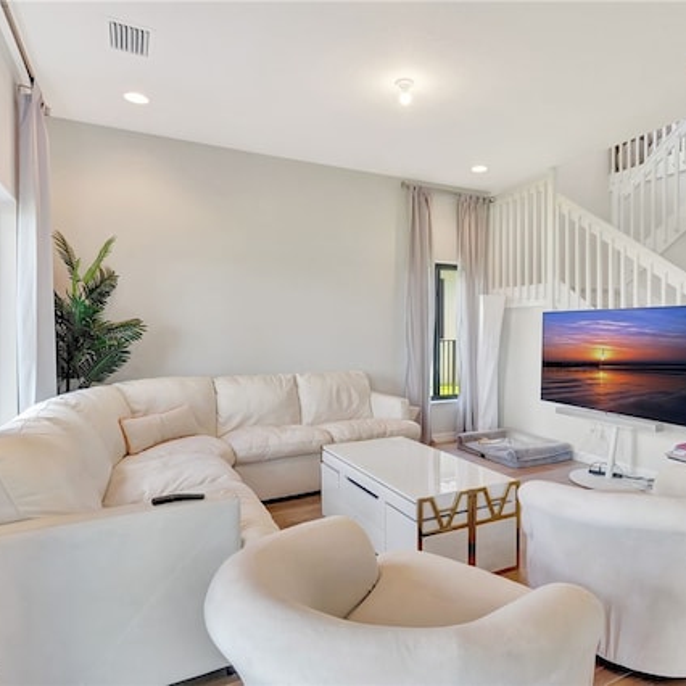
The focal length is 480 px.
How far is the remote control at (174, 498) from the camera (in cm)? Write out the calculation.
Edges: (150, 501), (205, 494)
Real size parallel to the image plane ≈ 18.9 cm
Apparent size = √((205 - 150)² + (501 - 494)²) = 55 px
Depth = focal length · real size / apparent size = 480 · 18.9 / 55 = 164.9 cm
